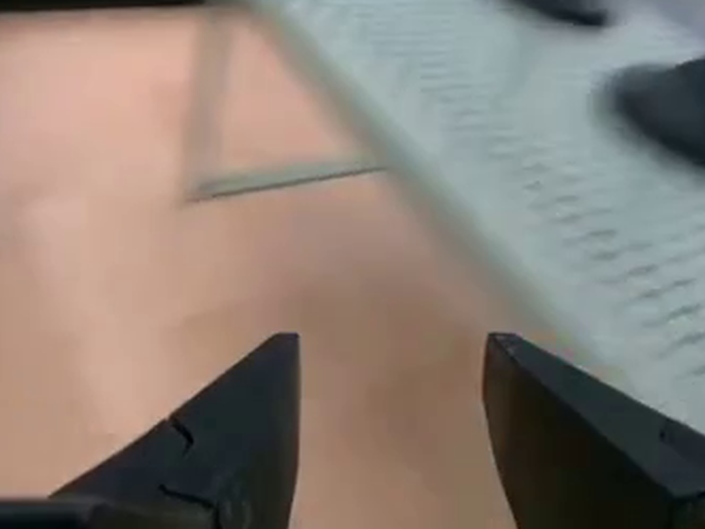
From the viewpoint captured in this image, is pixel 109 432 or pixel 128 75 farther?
pixel 128 75

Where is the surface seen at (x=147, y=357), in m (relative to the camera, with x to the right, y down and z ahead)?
(-0.091, 0.041, 0.300)

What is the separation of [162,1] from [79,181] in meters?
0.232

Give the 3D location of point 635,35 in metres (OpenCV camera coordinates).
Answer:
(0.141, -0.114, 0.342)

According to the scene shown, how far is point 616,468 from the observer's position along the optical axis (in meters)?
0.068

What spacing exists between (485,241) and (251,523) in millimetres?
136

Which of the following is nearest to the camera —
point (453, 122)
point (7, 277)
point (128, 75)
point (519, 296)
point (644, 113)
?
point (519, 296)

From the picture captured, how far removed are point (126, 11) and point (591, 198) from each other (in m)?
0.429

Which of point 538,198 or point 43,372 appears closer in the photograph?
point 538,198

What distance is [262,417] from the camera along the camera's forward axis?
75mm

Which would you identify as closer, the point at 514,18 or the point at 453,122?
the point at 453,122

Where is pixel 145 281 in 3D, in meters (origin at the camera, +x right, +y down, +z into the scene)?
(-0.102, 0.008, 0.332)

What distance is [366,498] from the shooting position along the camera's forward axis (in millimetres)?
281

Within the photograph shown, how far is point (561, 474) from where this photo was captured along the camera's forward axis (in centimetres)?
8.0

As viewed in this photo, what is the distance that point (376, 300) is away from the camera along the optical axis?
361mm

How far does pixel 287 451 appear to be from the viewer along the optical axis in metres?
0.091

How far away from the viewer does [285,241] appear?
376 mm

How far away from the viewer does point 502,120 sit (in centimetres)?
24.8

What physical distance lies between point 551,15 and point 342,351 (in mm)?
189

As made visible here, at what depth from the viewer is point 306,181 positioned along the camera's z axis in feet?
1.374

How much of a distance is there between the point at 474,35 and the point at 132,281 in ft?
0.644

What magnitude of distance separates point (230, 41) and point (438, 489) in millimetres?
378

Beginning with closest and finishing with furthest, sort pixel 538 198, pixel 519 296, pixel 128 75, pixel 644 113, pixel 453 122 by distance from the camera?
pixel 519 296
pixel 538 198
pixel 453 122
pixel 644 113
pixel 128 75
